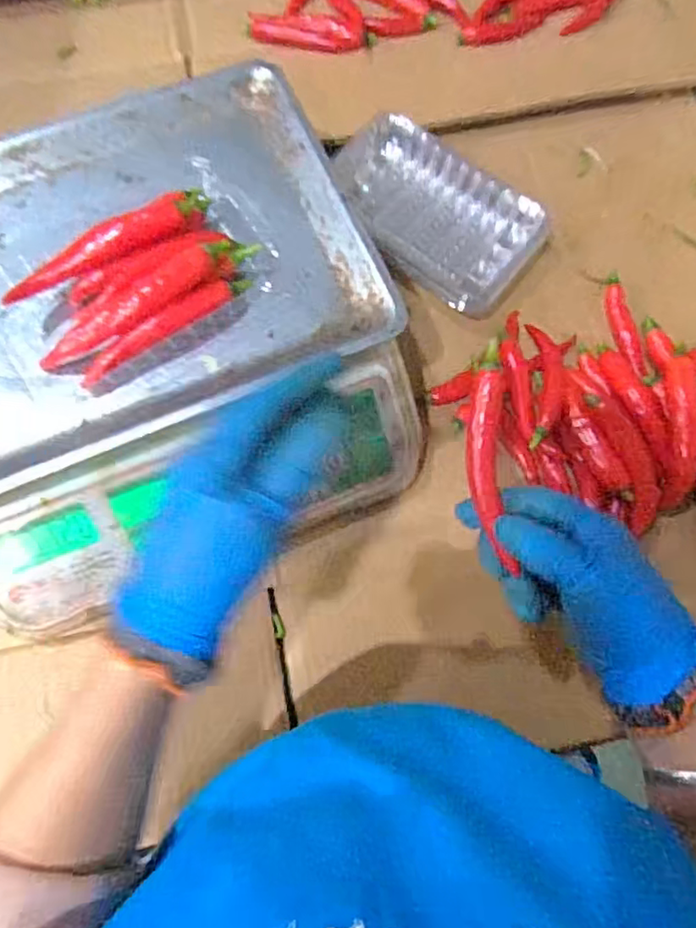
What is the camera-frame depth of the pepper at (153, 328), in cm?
36.9
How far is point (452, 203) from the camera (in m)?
0.50
